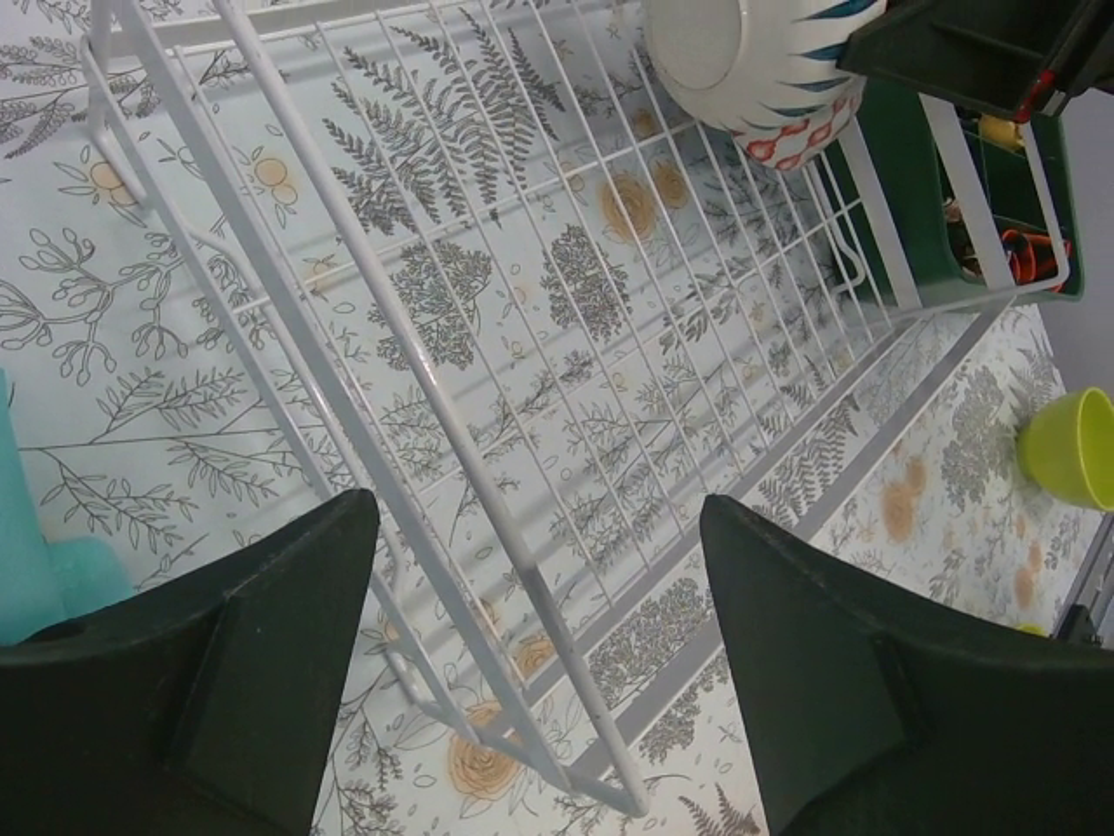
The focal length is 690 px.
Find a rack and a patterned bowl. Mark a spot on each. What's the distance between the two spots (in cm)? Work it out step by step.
Rack: at (617, 321), depth ~ 37.2 cm
Patterned bowl: at (787, 147), depth ~ 33.5 cm
Gap in the image plane ~ 11.4 cm
Depth gap = 37.2 - 33.5 = 3.7 cm
Distance = sqrt(gap in the image plane**2 + depth gap**2) = sqrt(11.4**2 + 3.7**2) = 12.0 cm
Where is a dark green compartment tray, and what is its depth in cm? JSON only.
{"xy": [892, 117], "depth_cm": 41.9}
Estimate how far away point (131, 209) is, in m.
0.245
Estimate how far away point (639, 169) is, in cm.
39.4
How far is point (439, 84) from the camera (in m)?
0.325
